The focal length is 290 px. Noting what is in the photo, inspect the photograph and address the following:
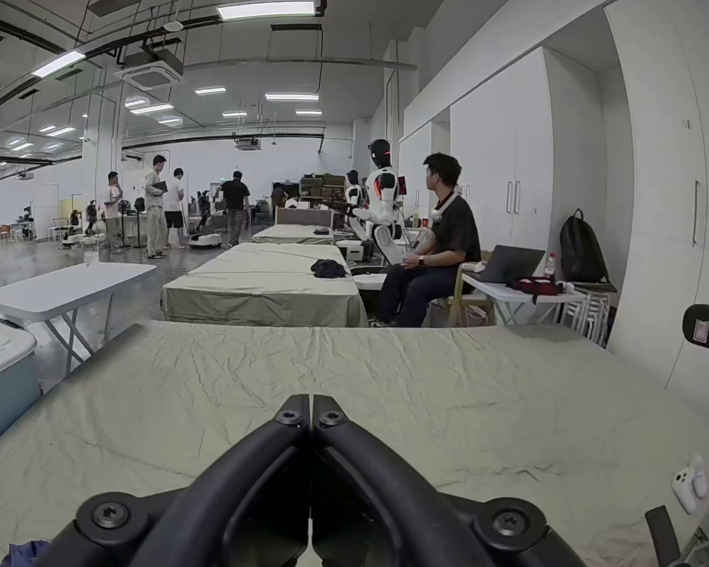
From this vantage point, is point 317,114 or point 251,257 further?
point 317,114

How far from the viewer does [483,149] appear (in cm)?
251.6

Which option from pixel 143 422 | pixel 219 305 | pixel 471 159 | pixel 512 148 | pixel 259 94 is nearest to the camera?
pixel 143 422

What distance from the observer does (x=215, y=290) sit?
1.461 m

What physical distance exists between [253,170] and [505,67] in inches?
244.21

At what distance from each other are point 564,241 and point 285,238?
3.204 meters

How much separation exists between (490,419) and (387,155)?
2.315 meters

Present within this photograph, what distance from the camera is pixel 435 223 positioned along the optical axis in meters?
1.848

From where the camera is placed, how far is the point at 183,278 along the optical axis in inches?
63.07

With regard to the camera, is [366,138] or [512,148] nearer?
[512,148]

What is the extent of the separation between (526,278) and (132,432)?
5.236ft

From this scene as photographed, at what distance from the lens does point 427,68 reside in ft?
16.223

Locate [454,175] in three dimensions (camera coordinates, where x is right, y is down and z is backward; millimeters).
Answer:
(673, -697, -1781)

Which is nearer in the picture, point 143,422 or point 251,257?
point 143,422

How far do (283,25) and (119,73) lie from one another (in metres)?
3.716

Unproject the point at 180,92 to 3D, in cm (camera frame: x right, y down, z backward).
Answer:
(-445.7, -508.3, -563.5)

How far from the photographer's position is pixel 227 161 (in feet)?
20.886

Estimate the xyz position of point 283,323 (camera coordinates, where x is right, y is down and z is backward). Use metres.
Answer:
(-0.382, 0.217, -1.530)

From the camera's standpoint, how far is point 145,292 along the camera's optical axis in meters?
2.631

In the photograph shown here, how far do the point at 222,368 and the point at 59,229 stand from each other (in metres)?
8.062

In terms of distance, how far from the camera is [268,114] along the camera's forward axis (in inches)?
257.90

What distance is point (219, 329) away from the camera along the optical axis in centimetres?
99.6

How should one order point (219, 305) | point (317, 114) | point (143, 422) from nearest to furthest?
point (143, 422)
point (219, 305)
point (317, 114)
